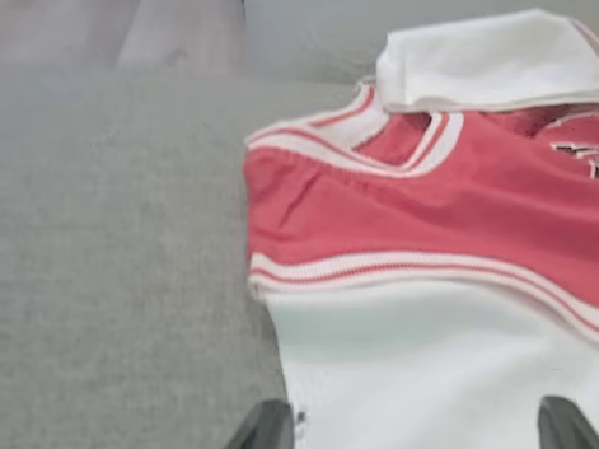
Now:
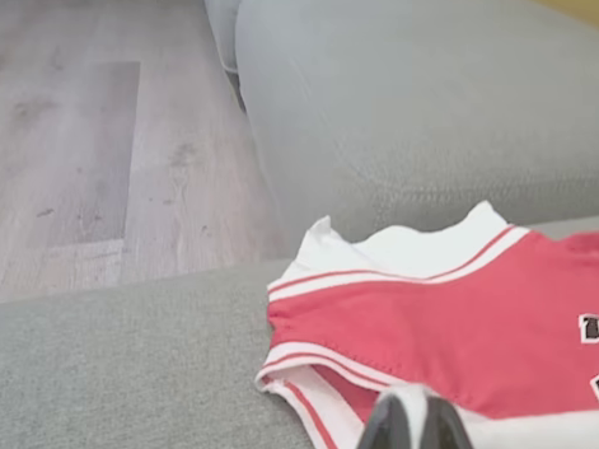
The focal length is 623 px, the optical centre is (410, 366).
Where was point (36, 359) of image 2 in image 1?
out of view
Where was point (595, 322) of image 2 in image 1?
moved
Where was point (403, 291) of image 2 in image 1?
moved
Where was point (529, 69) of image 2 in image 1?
out of view
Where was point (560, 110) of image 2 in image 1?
hidden
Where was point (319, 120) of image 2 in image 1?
out of view
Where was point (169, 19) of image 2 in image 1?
out of view
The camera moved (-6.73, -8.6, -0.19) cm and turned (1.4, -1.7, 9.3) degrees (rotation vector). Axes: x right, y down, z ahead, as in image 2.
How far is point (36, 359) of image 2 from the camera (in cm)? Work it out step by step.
Match in image 1: out of view, so can't triangulate
Estimated depth ≈ 28.9 cm
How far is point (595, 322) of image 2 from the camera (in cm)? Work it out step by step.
Match in image 1: it moved, so can't triangulate
Estimated depth ≈ 29.5 cm
